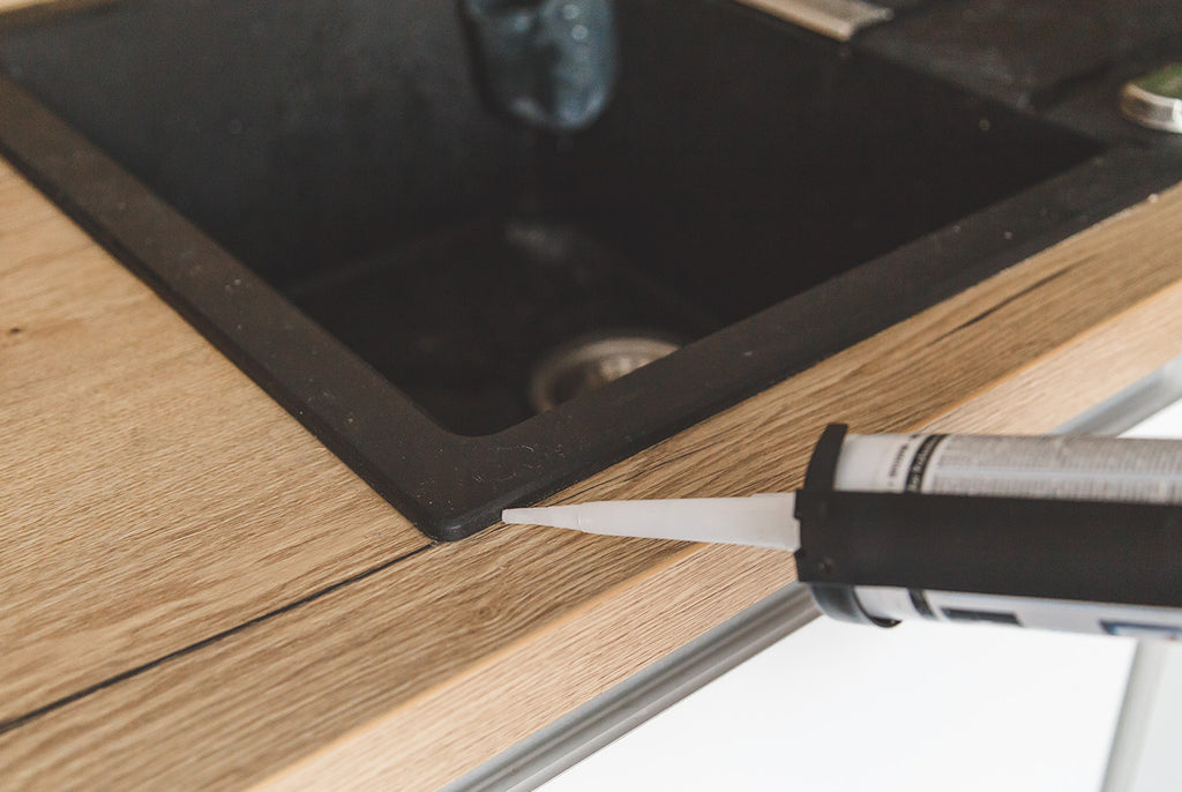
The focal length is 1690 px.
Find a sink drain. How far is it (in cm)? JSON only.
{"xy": [591, 365], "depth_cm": 90.8}
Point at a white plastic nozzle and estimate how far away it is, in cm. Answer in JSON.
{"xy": [679, 518], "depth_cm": 54.9}
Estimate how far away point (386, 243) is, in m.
0.979
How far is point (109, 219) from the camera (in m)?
0.682
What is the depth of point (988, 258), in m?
0.649
